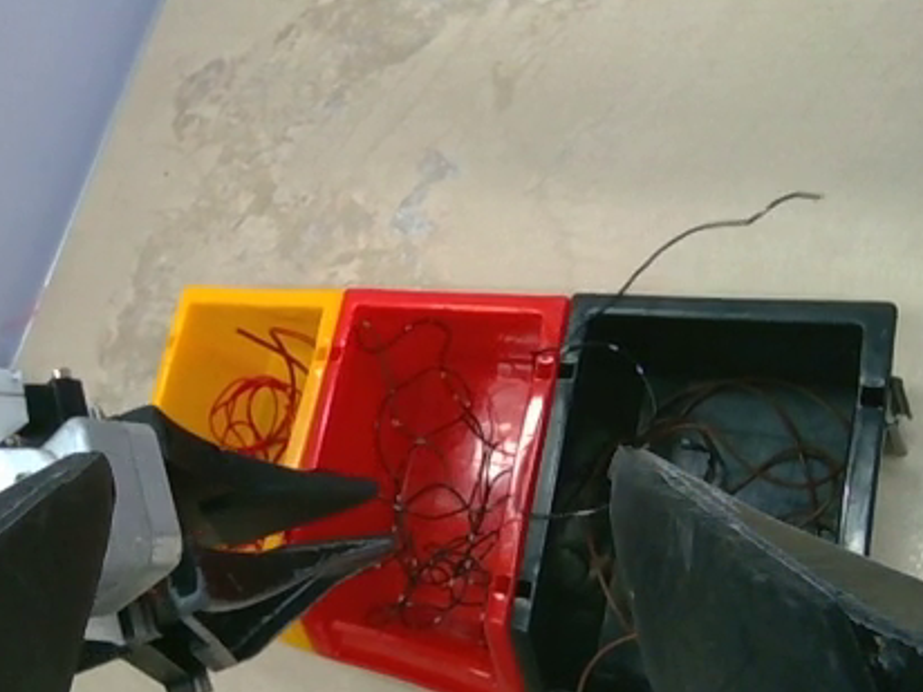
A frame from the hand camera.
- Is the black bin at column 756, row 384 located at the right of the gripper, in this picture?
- yes
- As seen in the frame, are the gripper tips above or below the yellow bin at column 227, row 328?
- In the frame, the gripper tips are below the yellow bin at column 227, row 328.
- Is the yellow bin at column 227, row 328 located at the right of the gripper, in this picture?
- no
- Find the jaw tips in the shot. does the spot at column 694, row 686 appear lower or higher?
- The spot at column 694, row 686 is lower in the shot.
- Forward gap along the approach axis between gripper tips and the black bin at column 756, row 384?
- Roughly 160 millimetres ahead of the tips.
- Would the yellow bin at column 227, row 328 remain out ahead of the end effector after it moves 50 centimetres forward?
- no
